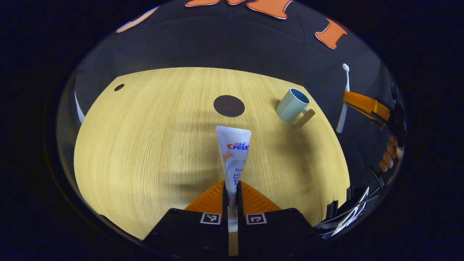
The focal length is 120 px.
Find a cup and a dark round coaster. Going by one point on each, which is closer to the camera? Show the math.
Cup: pixel (292, 105), depth ≈ 34.6 cm
Dark round coaster: pixel (229, 106), depth ≈ 39.3 cm
Depths: 34.6 < 39.3
Answer: cup
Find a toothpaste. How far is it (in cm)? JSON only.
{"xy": [234, 137], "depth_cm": 14.1}
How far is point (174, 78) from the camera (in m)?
0.46
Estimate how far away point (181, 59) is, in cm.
48.7
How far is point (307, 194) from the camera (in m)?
0.26
